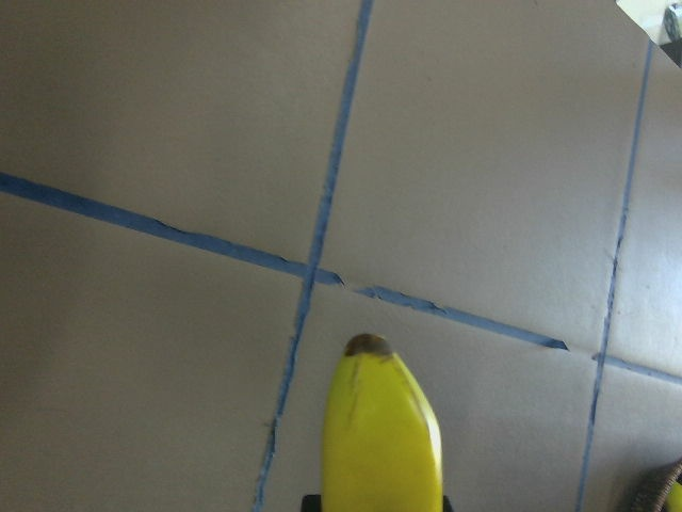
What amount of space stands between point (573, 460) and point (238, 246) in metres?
0.45

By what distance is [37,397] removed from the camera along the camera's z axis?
273 mm

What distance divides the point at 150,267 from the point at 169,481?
13.6 cm

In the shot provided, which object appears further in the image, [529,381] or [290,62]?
[529,381]

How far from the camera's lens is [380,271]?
0.40m

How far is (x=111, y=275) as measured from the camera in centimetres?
29.2

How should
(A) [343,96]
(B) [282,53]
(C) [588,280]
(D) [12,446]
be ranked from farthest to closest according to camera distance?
(C) [588,280], (A) [343,96], (B) [282,53], (D) [12,446]

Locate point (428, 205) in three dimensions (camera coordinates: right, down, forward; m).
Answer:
(0.075, -0.046, 0.425)

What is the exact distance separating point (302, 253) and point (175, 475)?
16.7 centimetres

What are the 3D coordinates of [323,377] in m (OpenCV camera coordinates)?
(-0.014, 0.089, 0.372)

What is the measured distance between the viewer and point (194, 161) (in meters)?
0.32

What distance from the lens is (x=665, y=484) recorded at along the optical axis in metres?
0.58

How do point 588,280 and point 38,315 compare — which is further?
point 588,280

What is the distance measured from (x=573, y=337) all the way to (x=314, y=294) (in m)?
0.33

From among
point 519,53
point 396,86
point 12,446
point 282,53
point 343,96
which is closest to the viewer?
point 12,446

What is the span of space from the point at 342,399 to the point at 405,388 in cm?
1.9

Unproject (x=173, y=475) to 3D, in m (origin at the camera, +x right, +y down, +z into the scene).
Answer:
(-0.107, 0.137, 0.313)

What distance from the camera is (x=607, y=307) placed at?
1.890 ft

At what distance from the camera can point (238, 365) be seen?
0.34m

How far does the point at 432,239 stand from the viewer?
1.405 feet

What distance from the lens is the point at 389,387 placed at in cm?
14.8

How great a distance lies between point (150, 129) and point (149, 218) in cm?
5.4

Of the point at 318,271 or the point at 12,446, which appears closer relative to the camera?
the point at 12,446
